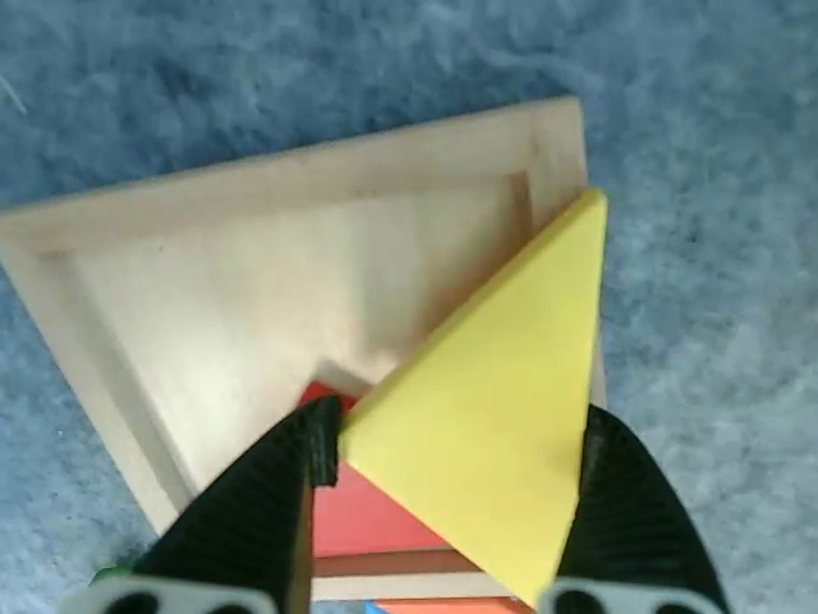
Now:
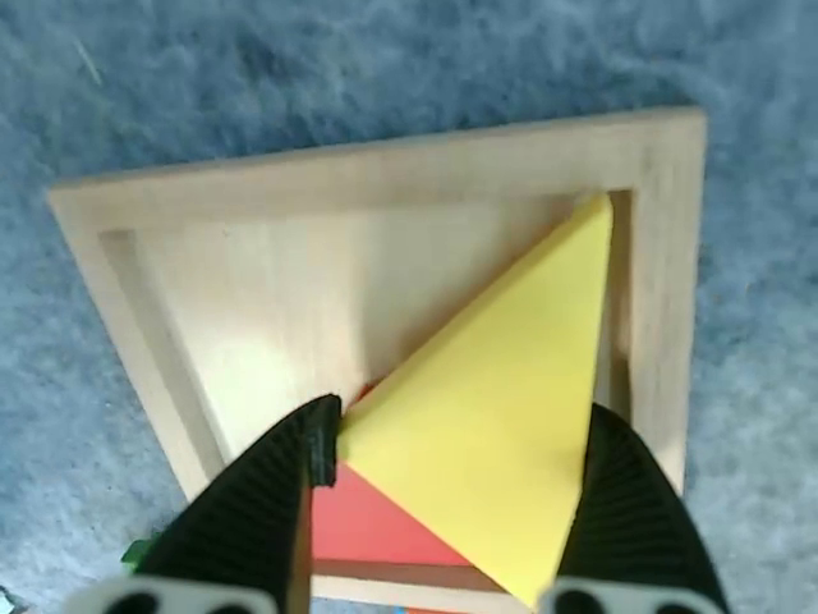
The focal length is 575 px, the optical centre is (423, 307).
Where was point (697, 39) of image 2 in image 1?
[562, 34]
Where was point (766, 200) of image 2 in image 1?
[641, 171]
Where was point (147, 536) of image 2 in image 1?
[113, 563]
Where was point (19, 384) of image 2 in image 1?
out of view
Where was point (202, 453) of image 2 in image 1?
[161, 473]
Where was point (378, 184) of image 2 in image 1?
[298, 186]
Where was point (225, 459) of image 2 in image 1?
[186, 478]
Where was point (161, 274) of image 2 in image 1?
[101, 294]
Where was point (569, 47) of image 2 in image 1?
[453, 50]
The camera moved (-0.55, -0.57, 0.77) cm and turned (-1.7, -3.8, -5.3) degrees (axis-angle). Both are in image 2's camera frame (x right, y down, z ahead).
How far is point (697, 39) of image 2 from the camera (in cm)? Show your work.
In image 1: (562, 34)
Lens distortion: small
Without the rotation = (562, 34) rotated by (1.7, 3.8, 5.3) degrees = (632, 23)
Parallax in x = 632 − 697 = -65 px
Pixels from centre = 632 − 423 = 209 px
Depth = (focal length × move right − pixels from centre × move ahead) / parallax = (575 × (-0.55) − 209 × 0.77) / (-65) = (-316.25 − 160.93) / (-65) = -477.18 / (-65) = 7.3 cm
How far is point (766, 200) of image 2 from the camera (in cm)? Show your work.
In image 1: (641, 171)
Lens distortion: small
Without the rotation = (641, 171) rotated by (1.7, 3.8, 5.3) degrees = (701, 172)
Parallax in x = 701 − 766 = -65 px
Pixels from centre = 701 − 423 = 278 px
Depth = (focal length × move right − pixels from centre × move ahead) / parallax = (575 × (-0.55) − 278 × 0.77) / (-65) = (-316.25 − 214.06) / (-65) = -530.31 / (-65) = 8.2 cm
